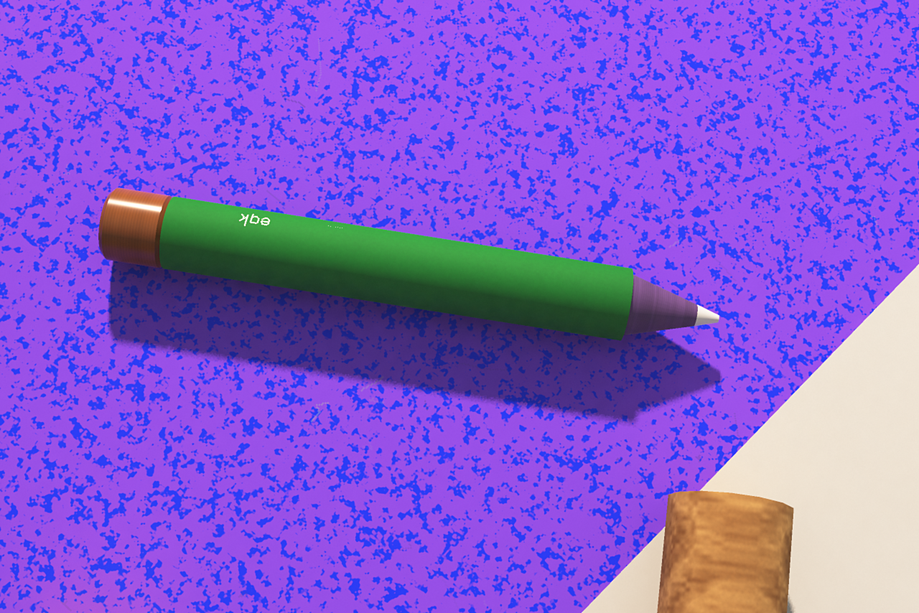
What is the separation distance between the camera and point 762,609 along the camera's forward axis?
9.45 inches

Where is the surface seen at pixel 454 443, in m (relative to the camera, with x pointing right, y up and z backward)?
(-0.001, -0.029, -0.271)

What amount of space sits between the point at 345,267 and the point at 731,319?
0.085 m

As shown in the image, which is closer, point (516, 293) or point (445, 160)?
point (516, 293)

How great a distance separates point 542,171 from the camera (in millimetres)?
290

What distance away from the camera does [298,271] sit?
10.50 inches

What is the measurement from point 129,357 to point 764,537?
0.136 meters

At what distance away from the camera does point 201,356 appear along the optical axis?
27.4cm

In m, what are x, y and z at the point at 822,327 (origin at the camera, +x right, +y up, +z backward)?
(0.080, -0.005, -0.282)

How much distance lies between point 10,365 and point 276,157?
0.072 m

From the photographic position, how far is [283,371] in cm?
27.4

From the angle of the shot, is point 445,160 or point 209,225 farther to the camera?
point 445,160

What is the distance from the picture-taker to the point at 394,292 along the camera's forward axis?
0.268 m

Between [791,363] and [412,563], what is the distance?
9.3 cm

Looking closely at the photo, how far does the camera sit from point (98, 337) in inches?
10.80

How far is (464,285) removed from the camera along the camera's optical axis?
266mm

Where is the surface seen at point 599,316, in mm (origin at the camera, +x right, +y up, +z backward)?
(29, -2, -266)

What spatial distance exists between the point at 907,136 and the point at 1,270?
0.206 metres

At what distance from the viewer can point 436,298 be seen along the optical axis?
26.7cm

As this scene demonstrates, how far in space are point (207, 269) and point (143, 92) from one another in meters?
0.050
